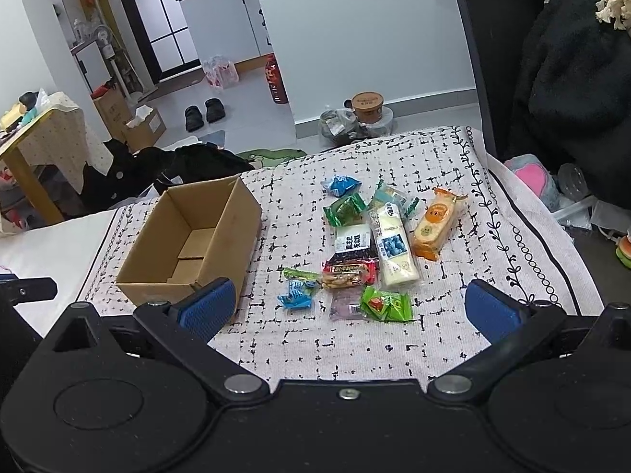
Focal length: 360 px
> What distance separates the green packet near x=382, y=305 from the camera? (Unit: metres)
0.400 m
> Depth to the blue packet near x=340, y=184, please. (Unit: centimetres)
58.3 cm
